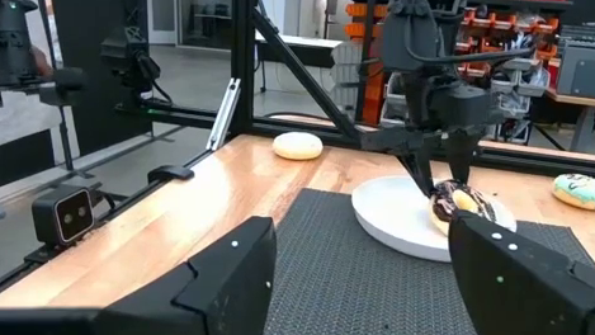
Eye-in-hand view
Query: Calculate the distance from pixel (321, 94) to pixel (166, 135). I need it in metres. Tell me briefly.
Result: Straight line: 2.714 meters.
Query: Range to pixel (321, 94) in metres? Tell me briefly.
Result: Roughly 0.748 meters from the viewpoint.
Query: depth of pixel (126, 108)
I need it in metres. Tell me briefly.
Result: 0.857 meters or so.
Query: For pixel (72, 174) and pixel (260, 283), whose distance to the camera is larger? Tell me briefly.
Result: Pixel (72, 174), I'd say.
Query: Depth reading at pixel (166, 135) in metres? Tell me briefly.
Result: Maybe 3.250 meters.
